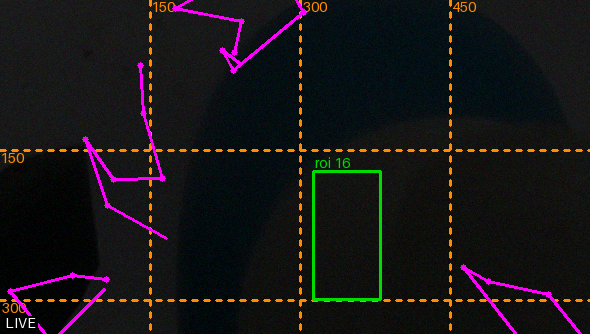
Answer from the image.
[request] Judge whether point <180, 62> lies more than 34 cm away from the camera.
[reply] no
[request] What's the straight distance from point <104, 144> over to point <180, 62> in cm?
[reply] 4.6 cm
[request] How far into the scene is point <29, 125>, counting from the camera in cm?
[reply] 22.6 cm
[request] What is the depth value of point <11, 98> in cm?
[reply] 22.5 cm
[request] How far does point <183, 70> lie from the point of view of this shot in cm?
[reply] 22.7 cm
